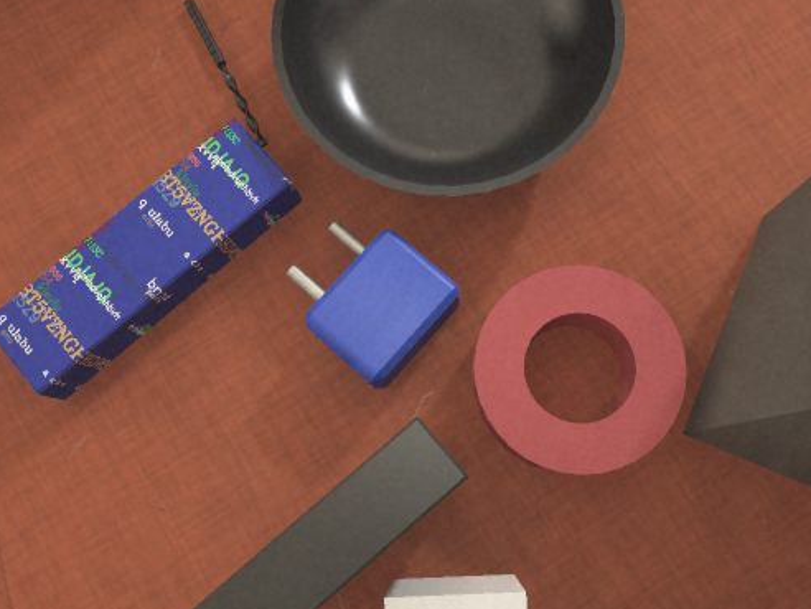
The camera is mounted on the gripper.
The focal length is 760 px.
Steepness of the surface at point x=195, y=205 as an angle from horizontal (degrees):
0°
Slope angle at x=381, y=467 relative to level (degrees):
0°
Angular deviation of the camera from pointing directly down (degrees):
13°
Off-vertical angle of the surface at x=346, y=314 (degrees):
90°
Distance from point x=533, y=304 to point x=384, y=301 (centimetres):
4.3 cm
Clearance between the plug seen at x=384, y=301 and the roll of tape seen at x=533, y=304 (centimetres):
1.0 cm
